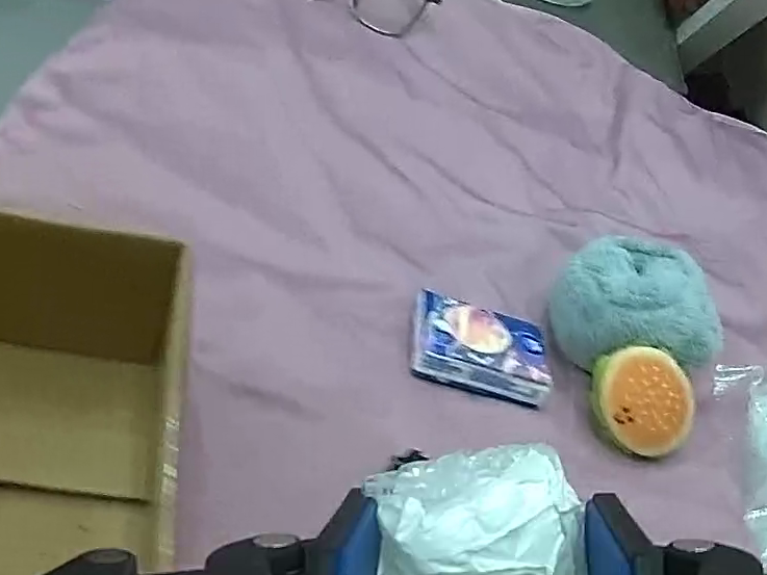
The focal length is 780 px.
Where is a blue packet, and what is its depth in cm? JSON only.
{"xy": [480, 350], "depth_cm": 39.9}
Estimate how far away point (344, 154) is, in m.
0.472
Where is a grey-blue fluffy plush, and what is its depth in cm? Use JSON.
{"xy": [636, 298], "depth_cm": 40.2}
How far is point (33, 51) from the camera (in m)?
1.064
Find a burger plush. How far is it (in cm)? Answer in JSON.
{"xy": [646, 402], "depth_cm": 39.4}
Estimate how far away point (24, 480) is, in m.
0.280
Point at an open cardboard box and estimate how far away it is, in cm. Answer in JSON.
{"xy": [6, 257], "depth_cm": 26.8}
